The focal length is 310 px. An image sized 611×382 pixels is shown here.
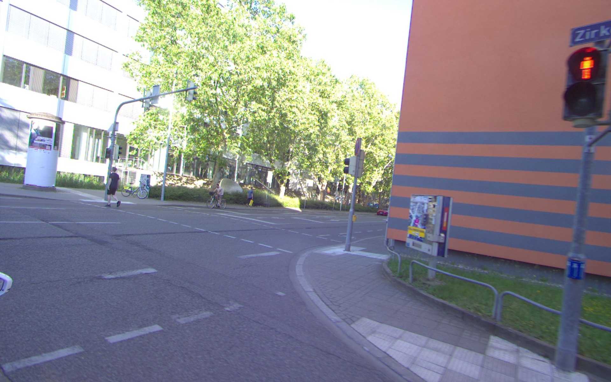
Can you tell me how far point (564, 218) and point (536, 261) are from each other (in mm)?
1041

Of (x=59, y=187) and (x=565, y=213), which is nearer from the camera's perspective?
(x=565, y=213)

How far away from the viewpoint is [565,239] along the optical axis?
6697 millimetres

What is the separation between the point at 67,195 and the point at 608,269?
23.0m

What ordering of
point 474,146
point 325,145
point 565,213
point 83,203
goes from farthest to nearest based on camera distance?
point 325,145 → point 83,203 → point 474,146 → point 565,213

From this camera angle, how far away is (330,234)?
48.7ft

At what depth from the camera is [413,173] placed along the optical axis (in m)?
8.31

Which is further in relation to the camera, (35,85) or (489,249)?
(35,85)

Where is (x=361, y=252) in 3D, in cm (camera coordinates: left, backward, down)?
(-177, -1021, 166)

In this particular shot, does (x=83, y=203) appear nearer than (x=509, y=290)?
No

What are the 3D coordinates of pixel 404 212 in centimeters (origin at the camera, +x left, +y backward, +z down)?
(-261, -839, 33)

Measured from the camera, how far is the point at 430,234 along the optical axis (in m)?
5.46

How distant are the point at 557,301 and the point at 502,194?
2.69 metres

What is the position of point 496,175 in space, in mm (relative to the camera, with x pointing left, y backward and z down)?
(-4449, -7371, -553)

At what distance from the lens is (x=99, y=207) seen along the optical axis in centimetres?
1420

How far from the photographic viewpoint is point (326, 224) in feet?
66.5

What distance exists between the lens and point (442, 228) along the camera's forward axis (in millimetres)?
5307

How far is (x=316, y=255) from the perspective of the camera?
8.85m

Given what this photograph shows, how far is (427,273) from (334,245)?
215 inches

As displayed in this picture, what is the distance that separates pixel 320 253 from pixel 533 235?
5239mm

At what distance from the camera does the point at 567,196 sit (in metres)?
6.69

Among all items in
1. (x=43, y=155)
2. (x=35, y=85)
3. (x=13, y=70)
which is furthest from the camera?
(x=13, y=70)

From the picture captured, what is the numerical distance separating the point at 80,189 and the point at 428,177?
77.4ft
